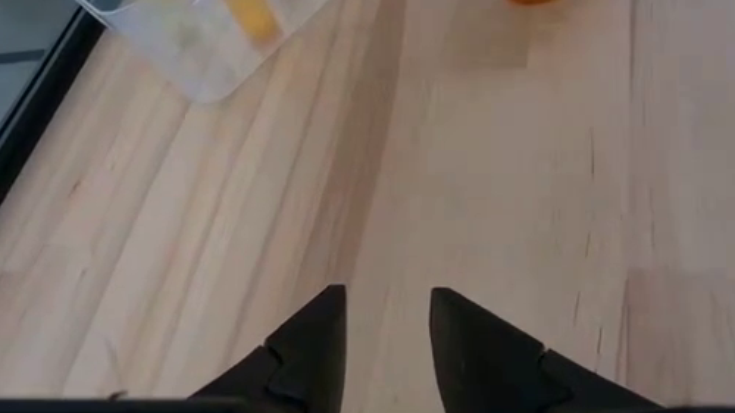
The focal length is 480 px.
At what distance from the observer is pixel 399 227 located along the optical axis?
0.222 m

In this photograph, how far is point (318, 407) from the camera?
66mm

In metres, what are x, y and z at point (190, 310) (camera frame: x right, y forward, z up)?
(-0.089, 0.232, -0.052)

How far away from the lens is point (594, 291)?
18.4 centimetres

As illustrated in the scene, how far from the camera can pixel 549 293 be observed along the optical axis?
0.188 metres

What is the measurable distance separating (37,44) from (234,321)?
8.708 feet

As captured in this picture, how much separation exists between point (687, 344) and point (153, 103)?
32.7 cm

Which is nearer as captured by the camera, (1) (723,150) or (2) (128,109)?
(1) (723,150)

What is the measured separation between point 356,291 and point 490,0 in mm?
184

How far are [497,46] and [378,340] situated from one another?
167mm

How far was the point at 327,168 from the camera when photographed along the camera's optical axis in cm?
25.2

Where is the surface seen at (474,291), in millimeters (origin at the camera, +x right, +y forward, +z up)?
(44, 197, -36)

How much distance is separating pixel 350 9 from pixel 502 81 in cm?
12.0

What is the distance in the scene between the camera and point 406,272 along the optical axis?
0.688 feet

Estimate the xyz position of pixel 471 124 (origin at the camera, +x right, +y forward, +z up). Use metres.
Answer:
(0.051, 0.240, 0.040)

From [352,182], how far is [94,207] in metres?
0.170

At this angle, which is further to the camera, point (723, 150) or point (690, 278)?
point (723, 150)

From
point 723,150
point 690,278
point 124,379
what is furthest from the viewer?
point 124,379

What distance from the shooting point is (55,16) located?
7.622 feet

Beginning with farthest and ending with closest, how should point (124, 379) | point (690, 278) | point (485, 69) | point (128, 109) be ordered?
point (128, 109)
point (485, 69)
point (124, 379)
point (690, 278)

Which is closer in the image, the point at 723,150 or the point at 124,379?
the point at 723,150

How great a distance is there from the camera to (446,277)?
0.204m

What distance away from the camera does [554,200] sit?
207 millimetres
